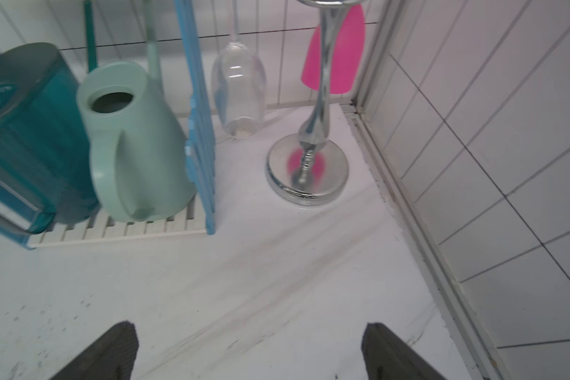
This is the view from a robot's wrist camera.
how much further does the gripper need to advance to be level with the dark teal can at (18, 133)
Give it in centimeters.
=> 19.6 centimeters
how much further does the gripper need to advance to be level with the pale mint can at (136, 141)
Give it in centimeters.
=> 20.2 centimeters
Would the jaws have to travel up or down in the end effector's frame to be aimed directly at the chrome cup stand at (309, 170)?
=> down
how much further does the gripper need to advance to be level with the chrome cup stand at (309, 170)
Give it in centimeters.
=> 32.3 centimeters
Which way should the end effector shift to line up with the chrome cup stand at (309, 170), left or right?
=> right
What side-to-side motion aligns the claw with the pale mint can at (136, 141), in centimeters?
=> 13.2 centimeters left
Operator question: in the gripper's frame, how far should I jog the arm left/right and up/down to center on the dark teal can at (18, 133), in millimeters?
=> 256 millimeters left and 32 millimeters up
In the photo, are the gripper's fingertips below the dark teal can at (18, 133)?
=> yes
